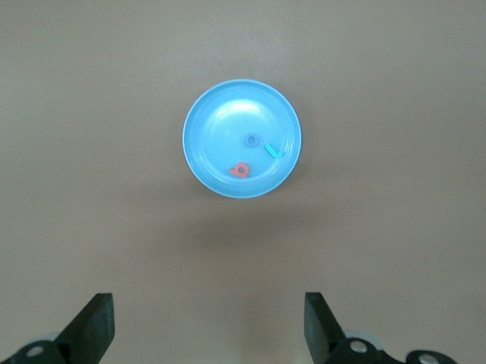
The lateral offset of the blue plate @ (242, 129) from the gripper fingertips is 0.029 meters right.
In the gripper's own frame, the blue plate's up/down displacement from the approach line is 0.109 meters up.
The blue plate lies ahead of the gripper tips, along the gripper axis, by 0.398 meters.
